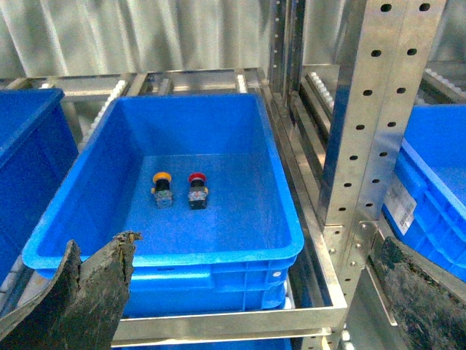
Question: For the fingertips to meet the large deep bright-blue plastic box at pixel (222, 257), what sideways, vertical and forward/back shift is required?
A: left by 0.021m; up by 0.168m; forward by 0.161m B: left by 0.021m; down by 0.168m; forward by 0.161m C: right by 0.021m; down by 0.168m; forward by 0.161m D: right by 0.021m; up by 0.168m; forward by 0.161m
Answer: B

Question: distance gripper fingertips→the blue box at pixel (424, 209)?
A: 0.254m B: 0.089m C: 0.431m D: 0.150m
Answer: C

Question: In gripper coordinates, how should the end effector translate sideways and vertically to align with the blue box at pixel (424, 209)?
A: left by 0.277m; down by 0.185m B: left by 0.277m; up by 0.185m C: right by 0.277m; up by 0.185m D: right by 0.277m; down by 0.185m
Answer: D

